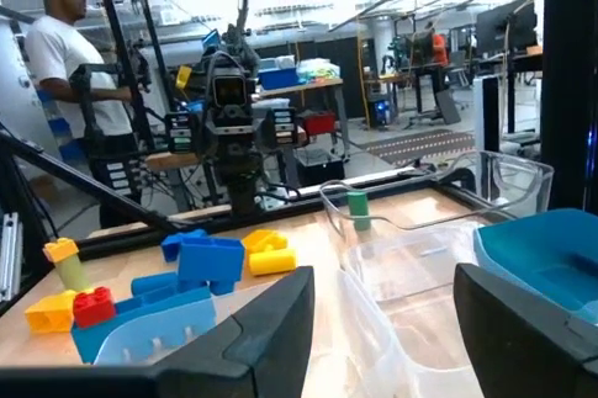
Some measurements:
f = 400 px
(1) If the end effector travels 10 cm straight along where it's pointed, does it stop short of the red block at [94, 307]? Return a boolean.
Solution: true
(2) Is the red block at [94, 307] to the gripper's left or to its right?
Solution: For the red block at [94, 307], it's left.
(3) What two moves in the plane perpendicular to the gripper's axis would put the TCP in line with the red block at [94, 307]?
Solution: It's 24.5 cm to the left and 14.8 cm down.
